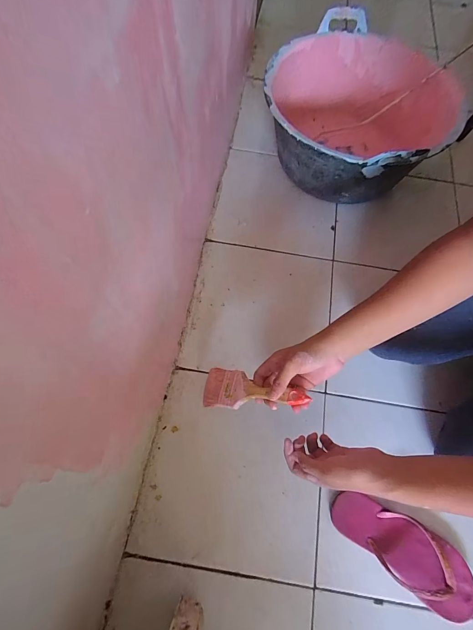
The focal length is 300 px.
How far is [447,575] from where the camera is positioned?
1.377 feet

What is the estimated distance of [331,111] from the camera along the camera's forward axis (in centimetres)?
85.6

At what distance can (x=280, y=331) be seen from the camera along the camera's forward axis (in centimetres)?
61.8

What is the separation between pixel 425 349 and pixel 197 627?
0.503 metres

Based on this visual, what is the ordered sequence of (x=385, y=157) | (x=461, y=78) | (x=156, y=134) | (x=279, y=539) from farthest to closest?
(x=461, y=78), (x=385, y=157), (x=279, y=539), (x=156, y=134)

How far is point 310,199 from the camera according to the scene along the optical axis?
2.509 ft

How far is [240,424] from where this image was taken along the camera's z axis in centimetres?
53.1

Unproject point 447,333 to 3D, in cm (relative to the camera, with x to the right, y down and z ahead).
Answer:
(32.4, 3.0, 46.2)

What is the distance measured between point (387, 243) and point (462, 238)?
0.586 meters

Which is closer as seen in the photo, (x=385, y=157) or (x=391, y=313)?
(x=391, y=313)

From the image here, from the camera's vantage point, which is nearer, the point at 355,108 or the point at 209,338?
the point at 209,338

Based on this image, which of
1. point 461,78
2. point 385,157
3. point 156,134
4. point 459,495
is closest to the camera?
point 459,495

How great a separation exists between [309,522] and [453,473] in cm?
25.4

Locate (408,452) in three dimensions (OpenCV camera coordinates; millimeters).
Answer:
(298, 239, 509)

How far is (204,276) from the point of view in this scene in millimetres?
664

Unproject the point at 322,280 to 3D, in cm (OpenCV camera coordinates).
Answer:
(18.7, -7.2, 66.2)

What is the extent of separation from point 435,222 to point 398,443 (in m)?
0.671

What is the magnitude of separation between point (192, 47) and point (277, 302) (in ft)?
1.401

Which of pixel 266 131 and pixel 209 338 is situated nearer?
pixel 209 338

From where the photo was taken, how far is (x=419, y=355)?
50.2cm

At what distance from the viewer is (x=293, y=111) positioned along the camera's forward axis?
0.828 meters

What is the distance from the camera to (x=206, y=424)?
20.94 inches

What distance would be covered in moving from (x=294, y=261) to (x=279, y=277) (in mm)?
54
